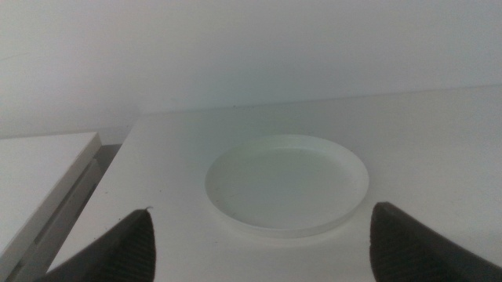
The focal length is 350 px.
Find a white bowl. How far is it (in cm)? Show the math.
Pixel: (286, 184)
Edge pixels: (210, 167), (364, 197)
Span in the image = √((364 - 210)² + (197 - 167)²) = 157 px
Actual span ≈ 18.1 cm
Distance from the camera = focal length × actual span / span in the image = 350 × 18.1 / 157 = 40.4 cm
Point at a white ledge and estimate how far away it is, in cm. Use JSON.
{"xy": [39, 169], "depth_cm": 48.8}
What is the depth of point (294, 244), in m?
0.331
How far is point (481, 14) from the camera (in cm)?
56.5
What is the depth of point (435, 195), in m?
0.375
